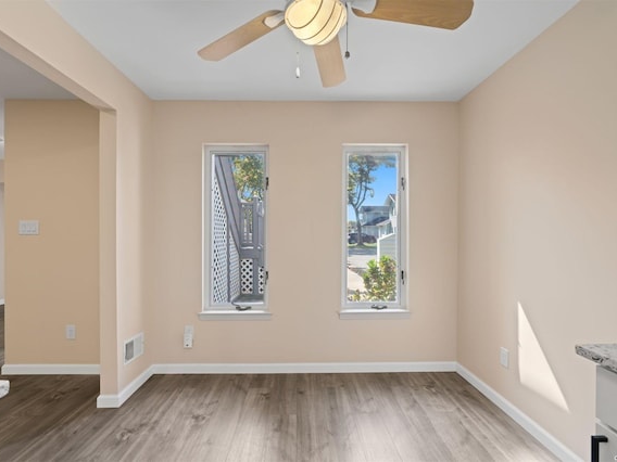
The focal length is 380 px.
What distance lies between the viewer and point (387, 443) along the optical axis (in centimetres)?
234

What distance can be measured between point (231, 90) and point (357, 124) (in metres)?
1.18

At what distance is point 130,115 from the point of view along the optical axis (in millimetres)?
3073

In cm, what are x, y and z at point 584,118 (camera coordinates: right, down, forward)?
(146, -59, 202)

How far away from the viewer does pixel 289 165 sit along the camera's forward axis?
3.53 meters

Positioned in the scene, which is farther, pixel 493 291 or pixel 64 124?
pixel 64 124

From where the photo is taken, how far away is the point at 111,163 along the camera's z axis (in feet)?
9.31

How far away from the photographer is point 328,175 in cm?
353

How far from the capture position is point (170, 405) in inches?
112

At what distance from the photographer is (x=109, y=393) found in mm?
2823

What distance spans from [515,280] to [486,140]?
1142 millimetres

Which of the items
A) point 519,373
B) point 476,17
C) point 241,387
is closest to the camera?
point 476,17

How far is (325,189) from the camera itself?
3.53 meters

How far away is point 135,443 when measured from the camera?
2333 mm

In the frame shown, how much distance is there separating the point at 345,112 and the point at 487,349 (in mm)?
2377

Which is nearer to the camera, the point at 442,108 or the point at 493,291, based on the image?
the point at 493,291

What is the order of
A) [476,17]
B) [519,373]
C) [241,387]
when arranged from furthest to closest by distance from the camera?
[241,387] > [519,373] > [476,17]

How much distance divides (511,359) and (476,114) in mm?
1963

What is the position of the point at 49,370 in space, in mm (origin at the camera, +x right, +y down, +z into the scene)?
(-2374, 1279, 3460)

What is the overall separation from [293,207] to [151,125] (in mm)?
1515

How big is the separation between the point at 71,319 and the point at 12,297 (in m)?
0.57

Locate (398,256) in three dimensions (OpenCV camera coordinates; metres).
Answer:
(0.86, 0.25, 3.66)

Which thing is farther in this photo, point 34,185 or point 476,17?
point 34,185
